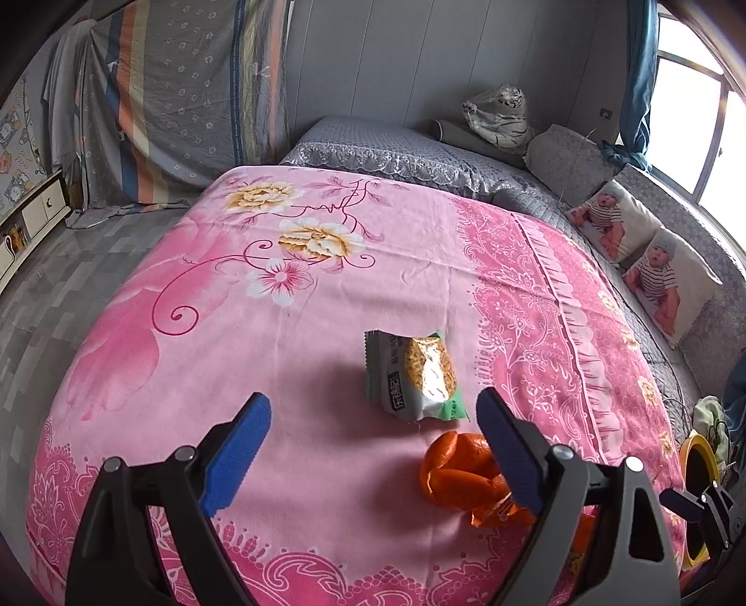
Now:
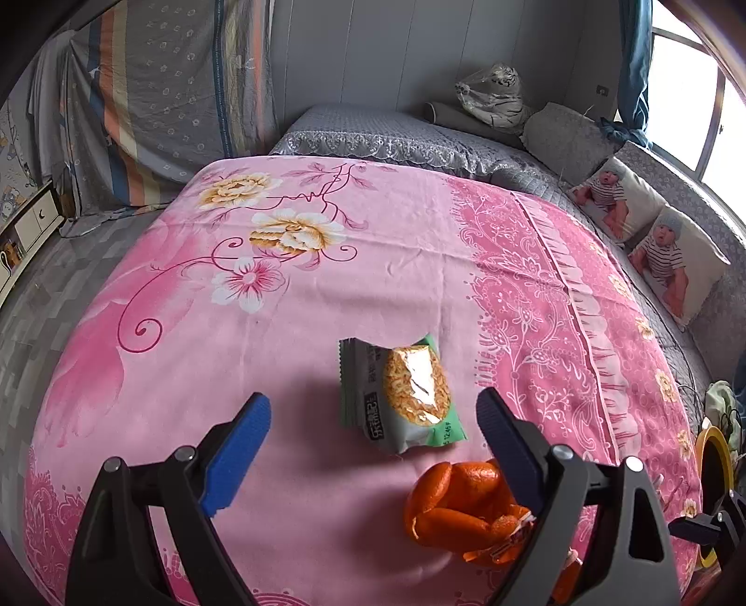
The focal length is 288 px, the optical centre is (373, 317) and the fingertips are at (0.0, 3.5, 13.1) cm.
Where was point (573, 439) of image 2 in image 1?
[559, 428]
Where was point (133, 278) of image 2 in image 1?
[165, 268]
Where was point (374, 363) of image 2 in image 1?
[396, 349]
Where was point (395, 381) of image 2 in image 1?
[414, 362]
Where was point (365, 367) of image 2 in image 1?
[388, 352]
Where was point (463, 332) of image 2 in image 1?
[465, 332]
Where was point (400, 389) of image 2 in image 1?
[418, 369]
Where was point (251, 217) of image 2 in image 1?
[278, 223]
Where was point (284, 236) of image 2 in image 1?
[310, 242]
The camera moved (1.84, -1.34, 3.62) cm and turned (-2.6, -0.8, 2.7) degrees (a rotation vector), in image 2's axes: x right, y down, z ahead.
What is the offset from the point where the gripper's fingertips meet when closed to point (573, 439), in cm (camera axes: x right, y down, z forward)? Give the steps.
Match in image 1: (559, 428)
Lens distortion: too large to triangulate
Depth by eye ≈ 16.6 cm
Right of the camera ≈ 15.4 cm
Down from the camera ≈ 9.4 cm
Offset = (right, down, depth) - fingertips = (15.4, 9.4, 16.6) - (0.0, 3.5, 13.1) = (15.4, 5.9, 3.5) cm
If I closed now, would that point be between the fingertips? no
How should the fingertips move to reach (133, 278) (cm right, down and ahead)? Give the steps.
Match in image 1: (165, 268)
Lens distortion: too large to triangulate
Depth by eye ≈ 21.0 cm
Right of the camera ≈ -24.0 cm
Down from the camera ≈ -3.9 cm
Offset = (right, down, depth) - fingertips = (-24.0, -3.9, 21.0) - (0.0, 3.5, 13.1) = (-24.0, -7.4, 7.9) cm
If I closed now, would that point be between the fingertips? no
